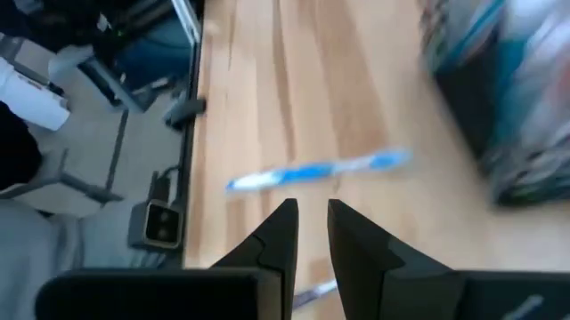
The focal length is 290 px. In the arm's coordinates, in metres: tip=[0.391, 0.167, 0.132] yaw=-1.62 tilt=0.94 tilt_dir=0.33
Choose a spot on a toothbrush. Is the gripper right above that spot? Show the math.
Toothbrush: pixel (383, 160)
Spot straight below the gripper: (382, 261)
Error right in the picture ≈ 0.014 m
Error up in the picture ≈ 0.085 m
Picture right, in the arm's axes = (cos(yaw), sin(yaw)) = (cos(-1.62), sin(-1.62)) = (-0.049, -0.999)
Picture up, in the arm's axes = (-sin(yaw), cos(yaw)) = (0.999, -0.049)
Move = error right × picture right + error up × picture up = 0.014 × (-0.049, -0.999) + 0.085 × (0.999, -0.049) = (0.084, -0.018) m
Goal = tip + move = (0.391, 0.167) + (0.084, -0.018) = (0.475, 0.149) m
Length of the move = √(0.084² + (-0.018)²) = 0.086 m
Lined up (within 0.02 m)? 0.086 ≥ 0.02, so no
